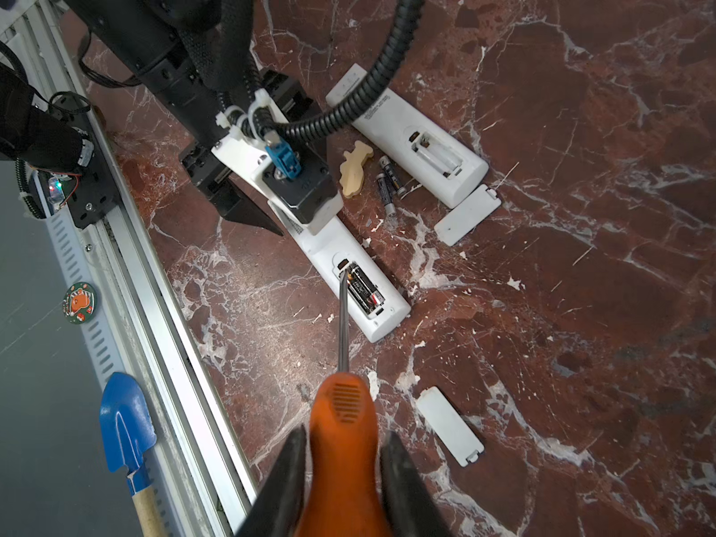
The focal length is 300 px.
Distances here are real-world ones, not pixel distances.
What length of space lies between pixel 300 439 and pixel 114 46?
21.5cm

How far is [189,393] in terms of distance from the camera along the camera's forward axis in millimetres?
323

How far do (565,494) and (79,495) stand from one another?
0.496 meters

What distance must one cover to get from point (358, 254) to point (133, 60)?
207mm

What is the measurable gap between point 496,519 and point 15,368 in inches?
22.80

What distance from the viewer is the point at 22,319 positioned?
37.8 centimetres

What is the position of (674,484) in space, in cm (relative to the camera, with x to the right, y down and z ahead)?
(24.1, 15.4, 24.5)

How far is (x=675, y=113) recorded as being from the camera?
286 mm

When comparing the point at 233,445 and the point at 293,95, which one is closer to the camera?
the point at 293,95

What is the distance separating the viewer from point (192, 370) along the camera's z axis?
0.332 metres

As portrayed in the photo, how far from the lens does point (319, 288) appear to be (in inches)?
12.50

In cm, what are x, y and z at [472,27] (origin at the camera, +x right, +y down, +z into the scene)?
(12.1, -24.0, 33.3)

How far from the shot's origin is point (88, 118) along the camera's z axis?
413 millimetres

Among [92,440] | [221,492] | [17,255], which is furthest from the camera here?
[17,255]

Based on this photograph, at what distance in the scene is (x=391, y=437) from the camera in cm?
8.1

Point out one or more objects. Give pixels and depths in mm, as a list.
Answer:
- orange-handled screwdriver [342,414]: 91 mm
- blue shovel [125,423]: 317 mm
- batteries [365,290]: 289 mm

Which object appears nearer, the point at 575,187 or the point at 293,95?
the point at 293,95

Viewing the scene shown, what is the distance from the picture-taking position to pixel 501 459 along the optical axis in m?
0.266
